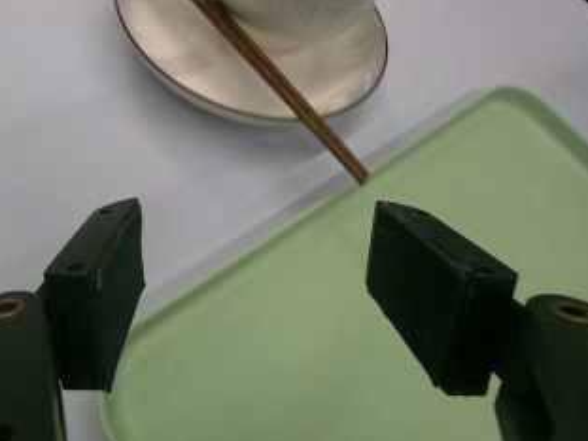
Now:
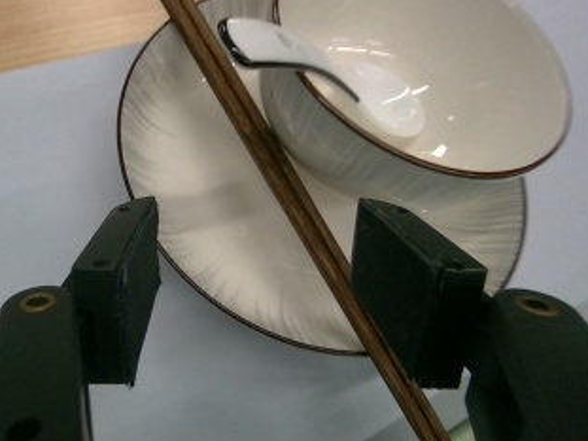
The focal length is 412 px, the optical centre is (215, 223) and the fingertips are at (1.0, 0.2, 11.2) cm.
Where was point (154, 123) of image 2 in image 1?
[135, 14]
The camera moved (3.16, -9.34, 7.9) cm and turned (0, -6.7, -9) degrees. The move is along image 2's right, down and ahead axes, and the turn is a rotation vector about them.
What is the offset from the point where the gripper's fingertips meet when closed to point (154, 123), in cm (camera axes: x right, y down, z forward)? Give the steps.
Match in image 1: (135, 14)
Lens distortion: small
Corrected for the turn = (135, 14) rotated by (0, 6.7, 9) degrees = (217, 10)
Shift in y = 10 - 123 = -113 px
Pixels from centre = 10 - 223 = -213 px
Depth = (focal length * move down - pixels from centre * move ahead) / shift = (412 * (-9.34) - (-213) * 7.9) / (-113) = (-3848.08 - (-1682.7)) / (-113) = -2165.38 / (-113) = 19.2 cm
Right of the camera = (x - centre x) * depth / focal length = (154 - 215) * 19.2 / 412 = -2.8 cm
Down from the camera = (y - centre y) * depth / focal length = (123 - 223) * 19.2 / 412 = -4.7 cm
From the fingertips = (right, down, depth) - fingertips = (-2.8, -4.7, 19.2) - (1.0, 0.2, 11.2) = (-3.8, -4.9, 8.0) cm
Would the fingertips close on that exact spot? no
